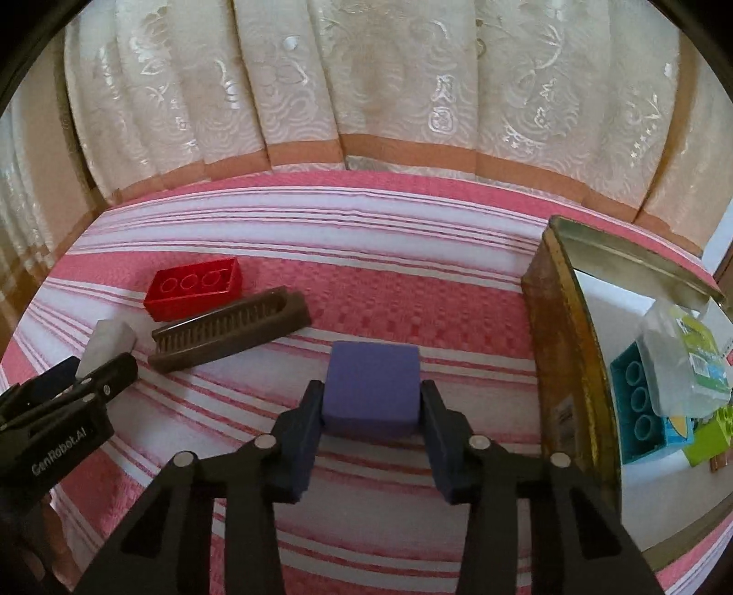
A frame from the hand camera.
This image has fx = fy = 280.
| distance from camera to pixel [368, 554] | 3.0 in |
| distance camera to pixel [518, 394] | 4.8 in |
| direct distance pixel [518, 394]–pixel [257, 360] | 5.4 in |
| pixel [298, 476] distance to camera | 2.6 in |
